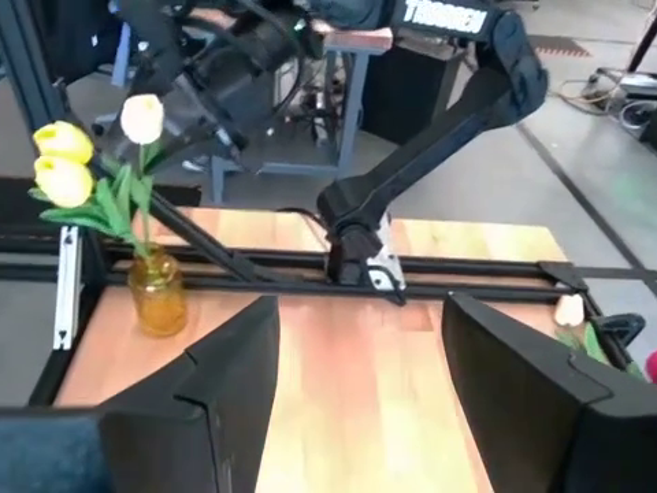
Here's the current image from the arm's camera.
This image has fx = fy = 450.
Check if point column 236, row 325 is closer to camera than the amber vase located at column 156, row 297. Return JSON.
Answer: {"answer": true}
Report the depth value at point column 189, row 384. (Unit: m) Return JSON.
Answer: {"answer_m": 0.064}
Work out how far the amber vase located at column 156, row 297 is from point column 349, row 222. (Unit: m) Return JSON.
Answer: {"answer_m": 0.259}
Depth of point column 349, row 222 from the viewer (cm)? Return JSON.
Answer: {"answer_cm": 58.9}
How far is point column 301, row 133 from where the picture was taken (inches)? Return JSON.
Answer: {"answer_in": 88.9}
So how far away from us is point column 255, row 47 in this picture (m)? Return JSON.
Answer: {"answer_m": 0.385}
